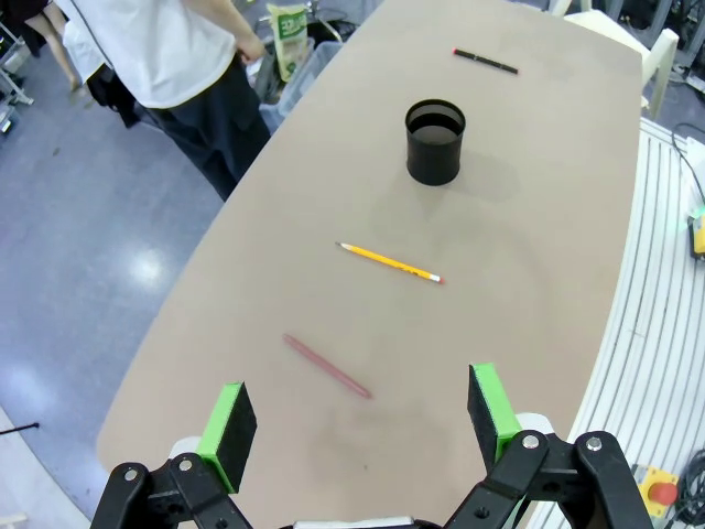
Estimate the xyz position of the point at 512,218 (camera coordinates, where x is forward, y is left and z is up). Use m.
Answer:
(0.547, -0.228, 0.078)

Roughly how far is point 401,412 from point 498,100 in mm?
535

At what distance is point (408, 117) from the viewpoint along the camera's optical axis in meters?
0.512

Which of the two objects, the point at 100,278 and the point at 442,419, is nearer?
the point at 442,419

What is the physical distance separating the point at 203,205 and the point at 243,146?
30.21 inches

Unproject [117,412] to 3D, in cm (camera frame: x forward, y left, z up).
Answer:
(52.6, 37.5, -22.1)

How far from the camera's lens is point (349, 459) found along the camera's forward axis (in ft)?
1.524

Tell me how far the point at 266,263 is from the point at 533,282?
38.2 cm

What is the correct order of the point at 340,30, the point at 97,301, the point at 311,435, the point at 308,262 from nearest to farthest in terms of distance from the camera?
the point at 311,435 → the point at 308,262 → the point at 97,301 → the point at 340,30

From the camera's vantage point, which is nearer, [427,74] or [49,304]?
[427,74]

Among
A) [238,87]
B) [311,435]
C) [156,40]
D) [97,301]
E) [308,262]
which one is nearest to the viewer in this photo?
[311,435]

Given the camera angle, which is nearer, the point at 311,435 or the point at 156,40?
the point at 311,435

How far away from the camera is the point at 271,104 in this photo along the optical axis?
1.784 meters

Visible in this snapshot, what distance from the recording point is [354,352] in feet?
1.684

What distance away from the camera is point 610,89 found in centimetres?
61.0

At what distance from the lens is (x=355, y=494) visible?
1.467ft

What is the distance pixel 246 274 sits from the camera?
0.575 m

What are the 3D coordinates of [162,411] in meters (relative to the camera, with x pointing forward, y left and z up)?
(0.518, 0.284, -0.205)

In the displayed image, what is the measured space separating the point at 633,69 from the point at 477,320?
2.185 feet

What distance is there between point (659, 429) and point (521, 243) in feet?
1.409

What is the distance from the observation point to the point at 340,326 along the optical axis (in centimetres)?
52.8

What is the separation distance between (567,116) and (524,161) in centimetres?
14.6

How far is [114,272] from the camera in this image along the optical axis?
176.2 cm
